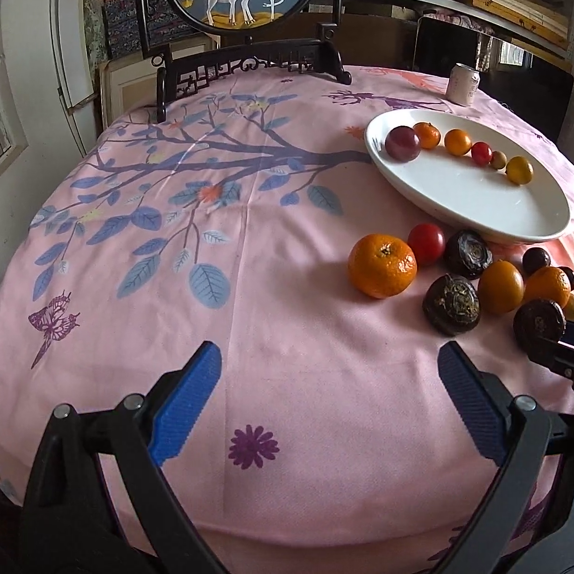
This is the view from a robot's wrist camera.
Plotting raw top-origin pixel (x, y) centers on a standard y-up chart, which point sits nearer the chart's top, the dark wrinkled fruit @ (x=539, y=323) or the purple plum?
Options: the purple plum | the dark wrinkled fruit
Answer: the dark wrinkled fruit
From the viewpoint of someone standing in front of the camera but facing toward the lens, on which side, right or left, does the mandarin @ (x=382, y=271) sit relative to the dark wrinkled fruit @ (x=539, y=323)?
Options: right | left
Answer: right
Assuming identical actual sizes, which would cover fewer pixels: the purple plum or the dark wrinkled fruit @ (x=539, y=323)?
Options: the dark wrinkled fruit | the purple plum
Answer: the purple plum
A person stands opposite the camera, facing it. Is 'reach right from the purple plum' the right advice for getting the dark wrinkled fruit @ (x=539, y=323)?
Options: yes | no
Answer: no
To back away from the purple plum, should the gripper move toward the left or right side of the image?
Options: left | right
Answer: left
